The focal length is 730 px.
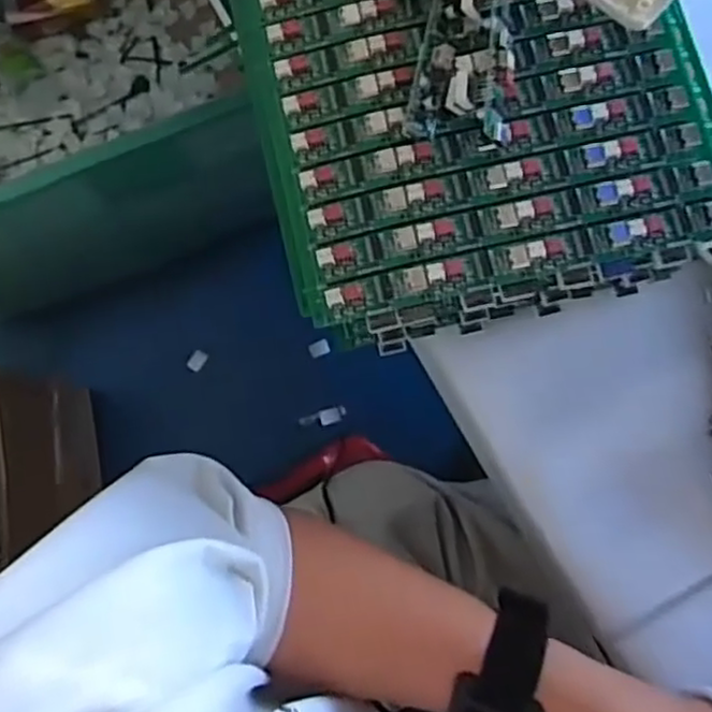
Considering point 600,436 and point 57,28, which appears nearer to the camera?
point 600,436

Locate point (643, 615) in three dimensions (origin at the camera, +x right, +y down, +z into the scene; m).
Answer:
(0.125, 0.111, 0.342)

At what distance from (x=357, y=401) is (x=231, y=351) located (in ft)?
0.674

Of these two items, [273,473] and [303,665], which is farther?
[273,473]

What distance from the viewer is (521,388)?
0.360 meters

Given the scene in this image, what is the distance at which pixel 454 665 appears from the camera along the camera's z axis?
0.316 m

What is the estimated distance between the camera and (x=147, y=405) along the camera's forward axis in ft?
3.727

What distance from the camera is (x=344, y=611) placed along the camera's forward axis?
0.340 m

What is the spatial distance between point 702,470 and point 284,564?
0.633ft

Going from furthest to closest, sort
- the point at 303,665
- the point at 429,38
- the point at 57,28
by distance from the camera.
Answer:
the point at 57,28 > the point at 303,665 > the point at 429,38

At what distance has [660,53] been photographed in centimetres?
27.8

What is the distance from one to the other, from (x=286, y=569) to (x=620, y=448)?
165 mm

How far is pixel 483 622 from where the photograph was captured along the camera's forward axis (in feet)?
1.059

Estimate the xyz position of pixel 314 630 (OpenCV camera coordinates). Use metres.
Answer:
(-0.020, 0.120, 0.343)

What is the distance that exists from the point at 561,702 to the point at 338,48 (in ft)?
0.881

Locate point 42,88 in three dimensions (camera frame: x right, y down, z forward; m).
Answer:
(-0.472, -0.404, 1.036)

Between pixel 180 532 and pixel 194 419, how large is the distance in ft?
2.876

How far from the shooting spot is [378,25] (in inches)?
11.07

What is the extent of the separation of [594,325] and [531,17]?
14.8cm

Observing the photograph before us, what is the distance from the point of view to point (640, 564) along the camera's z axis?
34.8 cm

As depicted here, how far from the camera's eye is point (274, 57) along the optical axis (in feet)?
0.933

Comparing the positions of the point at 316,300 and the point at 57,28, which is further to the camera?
the point at 57,28

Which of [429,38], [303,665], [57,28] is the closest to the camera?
[429,38]
